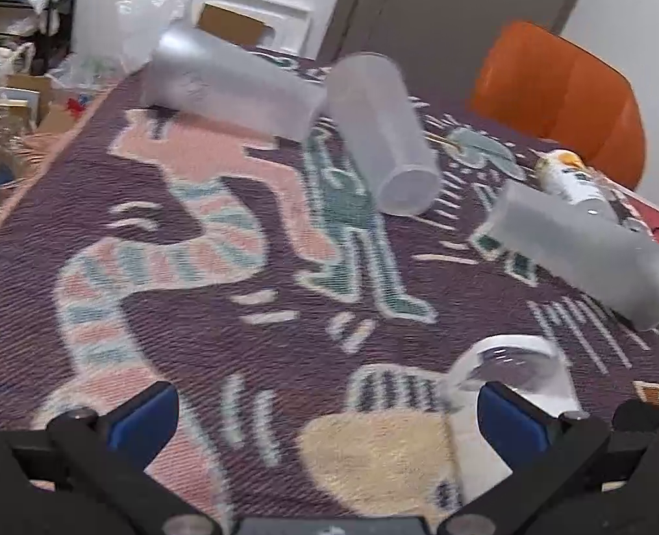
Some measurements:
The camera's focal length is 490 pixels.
quick q: pixel [273, 8] under 2500 mm from the cam? (Y/N)
Answer:
Y
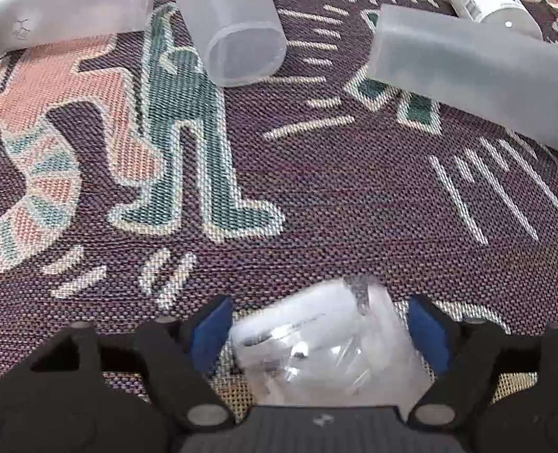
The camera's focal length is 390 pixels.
quick q: pixel [250, 282] under 320 mm from the cam? (Y/N)
Answer:
Y
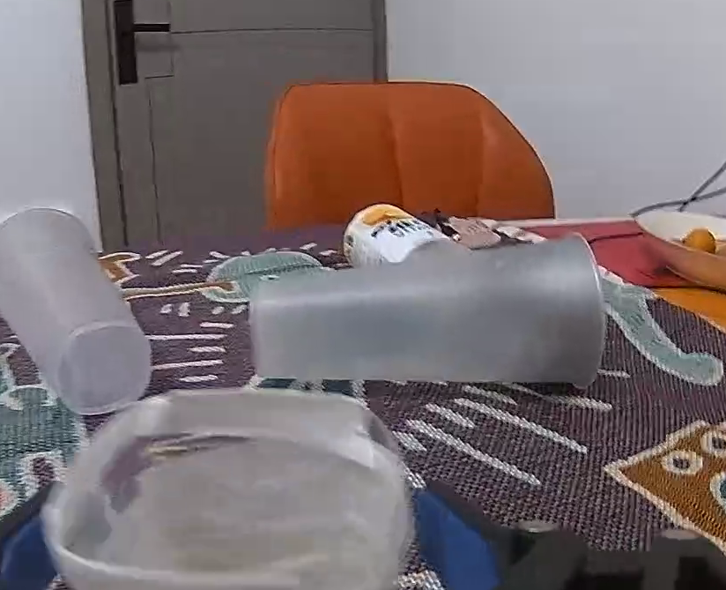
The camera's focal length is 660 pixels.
quick q: pixel [144, 121] under 3000 mm from the cam? (Y/N)
Answer:
Y
